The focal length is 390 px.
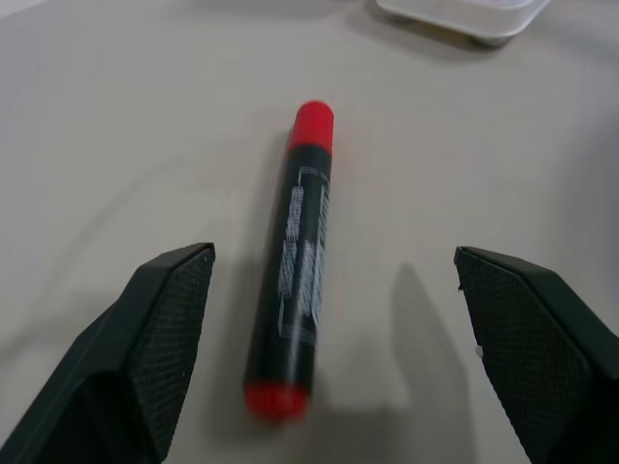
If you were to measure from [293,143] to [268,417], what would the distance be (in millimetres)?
95

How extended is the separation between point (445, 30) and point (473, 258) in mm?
186

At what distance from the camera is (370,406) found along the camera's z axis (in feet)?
0.333

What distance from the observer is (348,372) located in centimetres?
10.8

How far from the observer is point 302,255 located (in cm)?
11.3

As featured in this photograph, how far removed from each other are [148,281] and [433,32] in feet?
0.727

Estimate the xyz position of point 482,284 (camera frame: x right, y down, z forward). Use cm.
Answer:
(4.0, 1.2, 8.8)

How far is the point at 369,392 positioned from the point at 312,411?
0.052 feet

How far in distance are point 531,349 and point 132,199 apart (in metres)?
0.140

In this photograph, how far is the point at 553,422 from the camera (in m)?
0.063

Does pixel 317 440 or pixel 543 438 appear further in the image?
pixel 317 440

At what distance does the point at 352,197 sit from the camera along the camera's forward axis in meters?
0.149

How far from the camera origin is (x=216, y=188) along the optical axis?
0.154 meters

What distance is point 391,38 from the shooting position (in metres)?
0.218

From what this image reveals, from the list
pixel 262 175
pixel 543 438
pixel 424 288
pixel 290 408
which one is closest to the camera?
pixel 543 438

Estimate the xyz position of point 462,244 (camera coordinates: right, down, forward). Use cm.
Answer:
(5.1, 0.4, 13.0)

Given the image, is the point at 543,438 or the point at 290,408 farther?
the point at 290,408

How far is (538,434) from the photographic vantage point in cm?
6.7

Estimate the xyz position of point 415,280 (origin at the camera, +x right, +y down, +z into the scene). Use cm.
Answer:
(3.4, 1.5, 12.3)

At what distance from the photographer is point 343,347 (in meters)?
0.112

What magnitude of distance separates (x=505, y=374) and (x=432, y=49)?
189 mm

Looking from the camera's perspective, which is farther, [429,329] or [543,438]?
[429,329]

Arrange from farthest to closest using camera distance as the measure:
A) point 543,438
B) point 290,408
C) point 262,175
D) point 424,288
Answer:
point 262,175 → point 424,288 → point 290,408 → point 543,438
